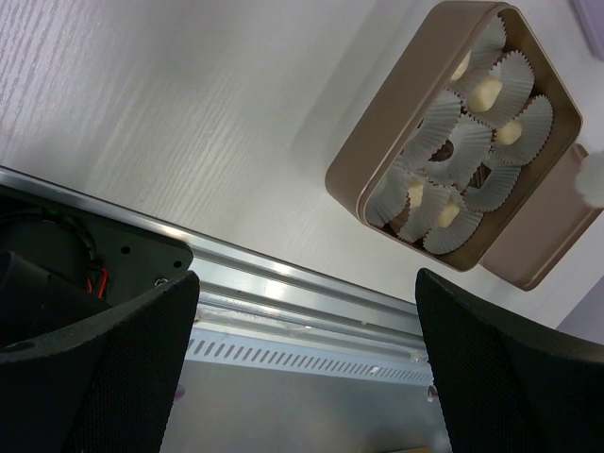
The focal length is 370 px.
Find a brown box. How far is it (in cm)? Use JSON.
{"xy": [454, 25], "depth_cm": 25.9}
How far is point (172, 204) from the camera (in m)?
0.275
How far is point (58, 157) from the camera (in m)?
0.228
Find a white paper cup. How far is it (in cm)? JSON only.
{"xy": [535, 118], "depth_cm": 36.5}
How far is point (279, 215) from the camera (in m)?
0.320
